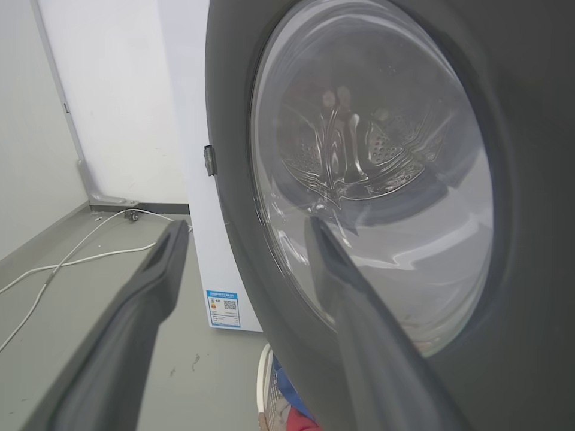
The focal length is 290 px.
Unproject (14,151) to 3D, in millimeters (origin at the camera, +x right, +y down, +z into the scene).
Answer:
(-869, -202, 830)

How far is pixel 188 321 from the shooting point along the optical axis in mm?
735

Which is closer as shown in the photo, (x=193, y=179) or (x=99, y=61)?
(x=193, y=179)

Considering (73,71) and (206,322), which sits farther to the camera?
(73,71)

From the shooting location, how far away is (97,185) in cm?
117.8

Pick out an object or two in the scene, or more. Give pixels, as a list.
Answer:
- door (538, 179)

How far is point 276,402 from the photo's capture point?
0.48 m

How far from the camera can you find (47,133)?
37.31 inches

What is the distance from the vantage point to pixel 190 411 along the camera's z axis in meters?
0.55

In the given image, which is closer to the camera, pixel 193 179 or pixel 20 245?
pixel 193 179

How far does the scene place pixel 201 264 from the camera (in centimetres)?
58.6

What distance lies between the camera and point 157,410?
549 millimetres

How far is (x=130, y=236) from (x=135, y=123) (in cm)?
42.8

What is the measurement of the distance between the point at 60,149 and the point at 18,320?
24.55 inches

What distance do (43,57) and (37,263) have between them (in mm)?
722

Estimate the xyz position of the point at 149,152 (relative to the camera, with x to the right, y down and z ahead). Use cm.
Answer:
(-54.1, -24.7, 109.6)

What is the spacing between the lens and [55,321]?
72.7cm

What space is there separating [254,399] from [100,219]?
3.303 ft
